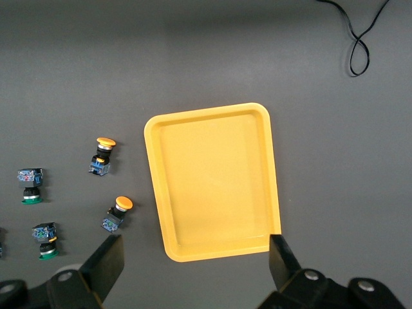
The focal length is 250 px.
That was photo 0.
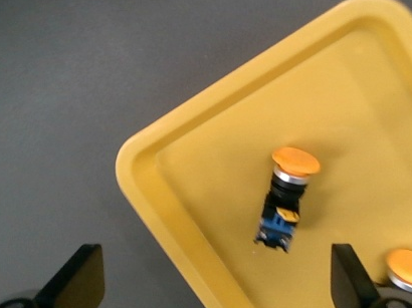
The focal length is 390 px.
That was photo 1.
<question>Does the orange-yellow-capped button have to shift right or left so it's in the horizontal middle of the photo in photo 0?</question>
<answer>Right.</answer>
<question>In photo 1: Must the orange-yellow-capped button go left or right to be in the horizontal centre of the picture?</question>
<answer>Left.</answer>
